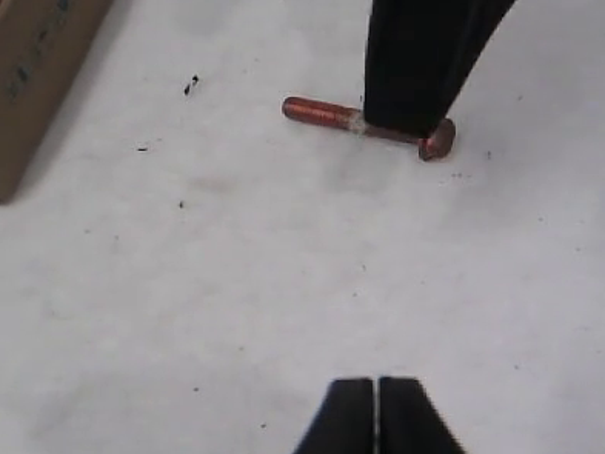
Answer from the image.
| depth reading for point (77, 442) (millimeters) | 267 |
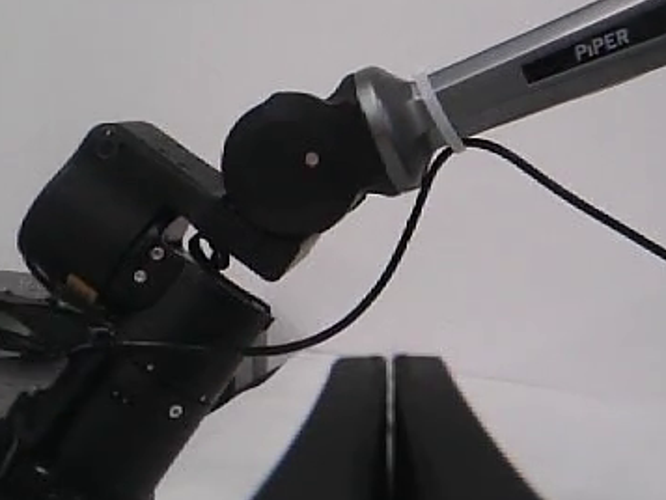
| depth reading for point (176, 96) (millimeters) | 999 |
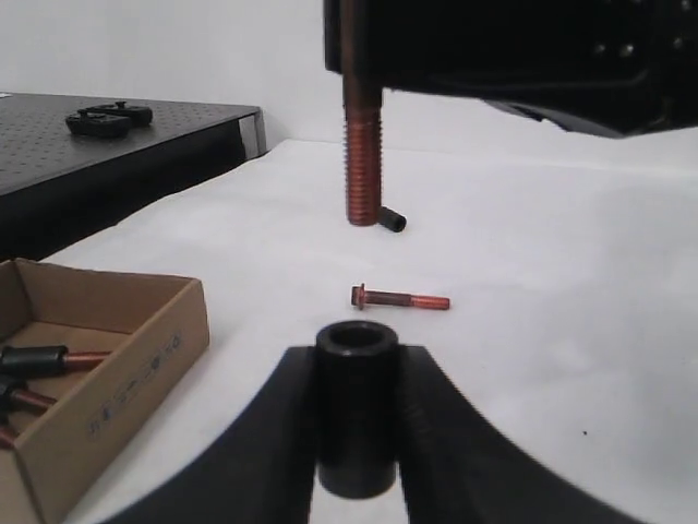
| depth reading for point (89, 189) (millimeters) | 602 |
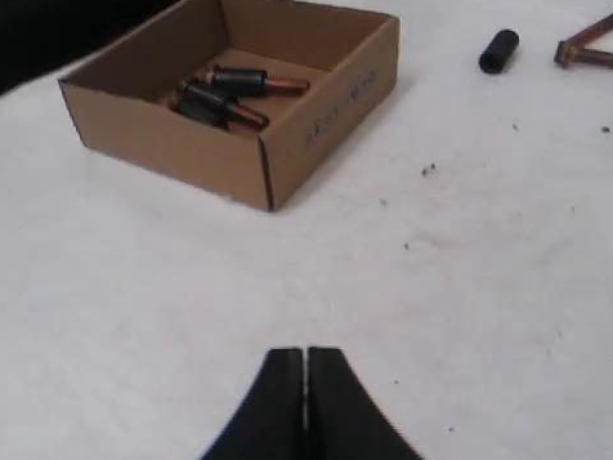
| depth reading for point (611, 105) (millimeters) | 396 |
